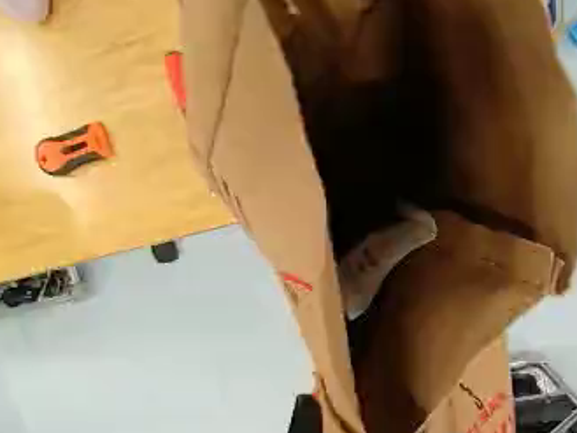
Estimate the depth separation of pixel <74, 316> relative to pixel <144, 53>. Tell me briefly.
Something like 35.2 inches.
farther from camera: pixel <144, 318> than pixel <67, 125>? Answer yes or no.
yes
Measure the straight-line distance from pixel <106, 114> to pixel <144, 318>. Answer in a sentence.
That's roughly 37.8 inches.
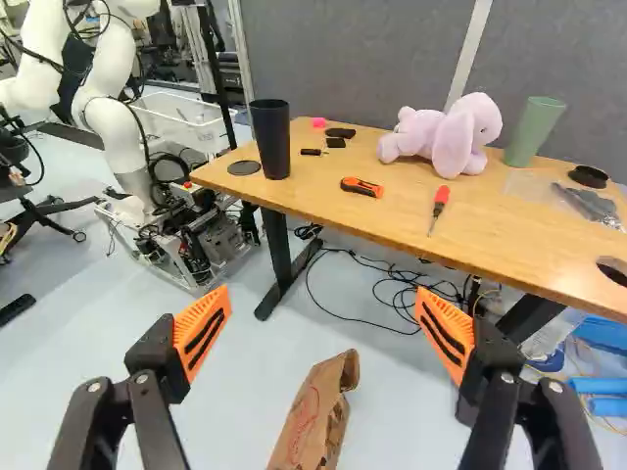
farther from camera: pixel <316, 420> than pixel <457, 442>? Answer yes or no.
no
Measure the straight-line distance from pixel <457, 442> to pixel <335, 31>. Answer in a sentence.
That's roughly 57.2 inches.
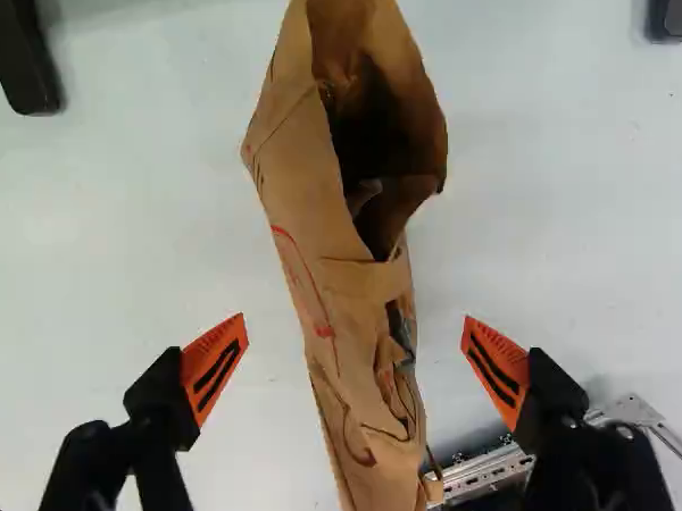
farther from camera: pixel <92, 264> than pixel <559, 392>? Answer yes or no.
yes
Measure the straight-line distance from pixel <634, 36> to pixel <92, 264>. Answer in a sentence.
That's roughly 34.5 inches.
